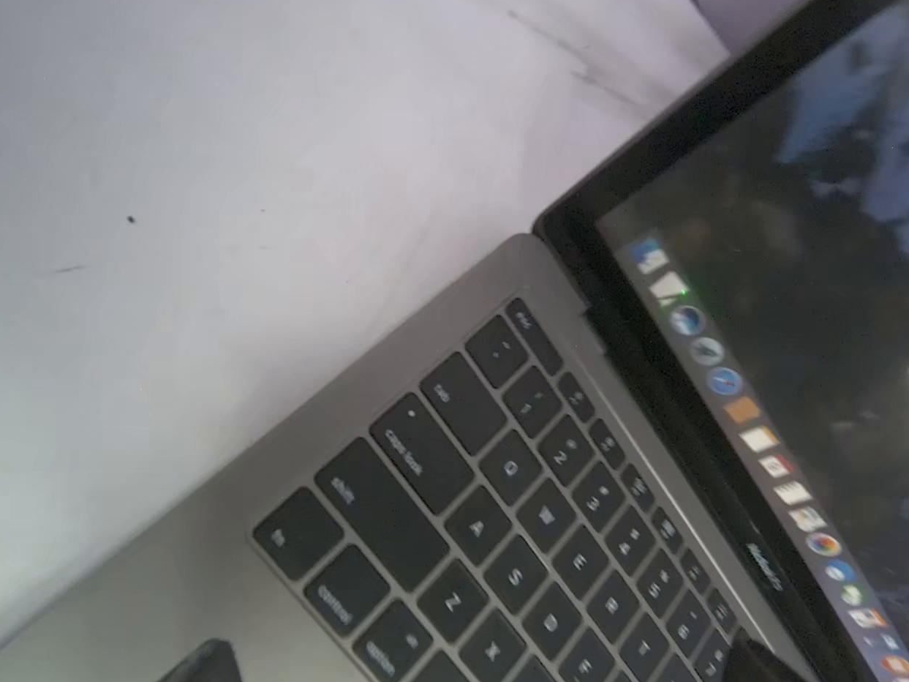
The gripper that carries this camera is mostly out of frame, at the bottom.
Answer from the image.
Which way should I jog the tool to line it up with the laptop at x=804, y=404, left or right? Answer: right
Along the approach vector, what's the offset from the TCP to the laptop at x=804, y=404? I need it in centimeters. Leave out the unit. Answer: 6.9
